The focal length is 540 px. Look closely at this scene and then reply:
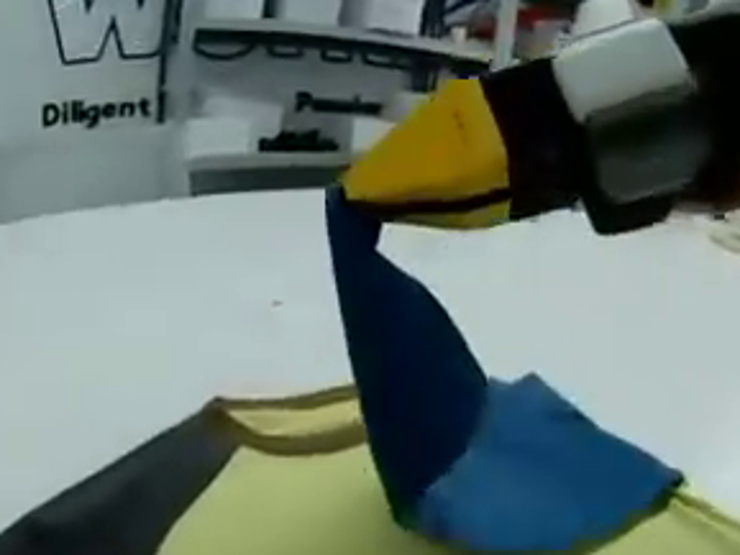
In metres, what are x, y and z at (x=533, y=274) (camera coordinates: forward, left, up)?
(0.680, -0.210, 0.007)

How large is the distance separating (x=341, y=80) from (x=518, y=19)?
113.1cm

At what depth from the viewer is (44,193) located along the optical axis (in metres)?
0.930

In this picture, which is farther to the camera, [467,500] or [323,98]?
[323,98]

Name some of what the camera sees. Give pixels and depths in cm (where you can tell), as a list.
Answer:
- blue sleeve (459,425)
- white table (49,323): 45.2 cm
- brown collar (285,415): 33.0 cm

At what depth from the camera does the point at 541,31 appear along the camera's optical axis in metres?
2.952

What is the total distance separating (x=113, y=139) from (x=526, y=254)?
0.820 meters

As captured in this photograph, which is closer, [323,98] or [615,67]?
[615,67]

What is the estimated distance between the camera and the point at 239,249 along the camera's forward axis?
0.691m

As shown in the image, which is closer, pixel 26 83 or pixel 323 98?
pixel 26 83

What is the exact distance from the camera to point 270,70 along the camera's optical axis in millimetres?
2640

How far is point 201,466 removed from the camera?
0.276 m

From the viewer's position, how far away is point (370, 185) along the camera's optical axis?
149 mm

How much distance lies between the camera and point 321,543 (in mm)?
230

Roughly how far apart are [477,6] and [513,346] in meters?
3.142

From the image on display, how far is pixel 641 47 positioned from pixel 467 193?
62 millimetres

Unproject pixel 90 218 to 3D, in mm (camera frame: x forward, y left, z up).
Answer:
(866, 488, 122)

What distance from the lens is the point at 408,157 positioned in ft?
0.468
